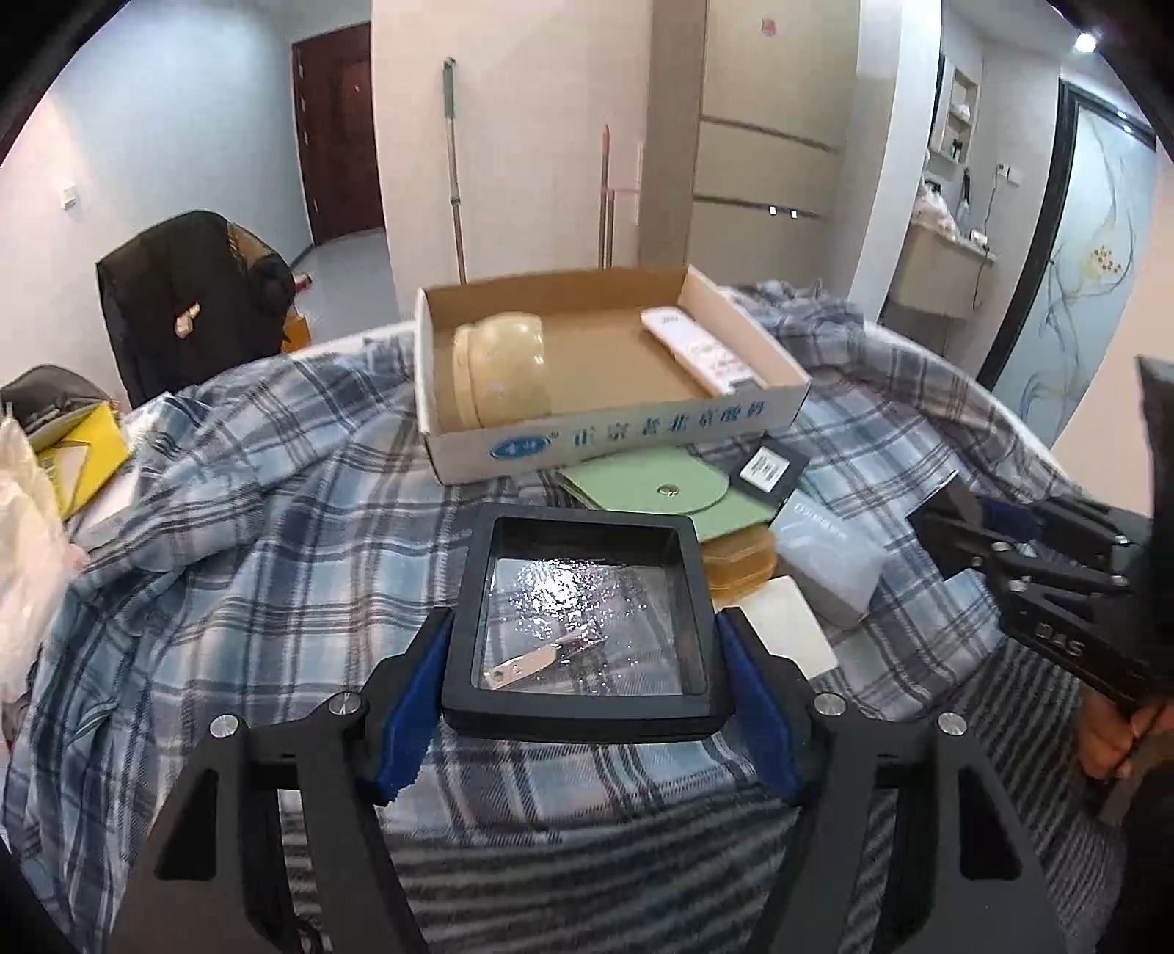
Comparing the white remote seen at x=705, y=349 and the open cardboard box seen at x=610, y=434, the smaller distance from the camera belongs to the open cardboard box.
A grasp on the cream round jar seen at x=503, y=368 requires a jaw opening of about 46 mm.
Measured from the camera, the closer of the cream round jar seen at x=503, y=368 and the square black frame box seen at x=588, y=525 is the square black frame box.
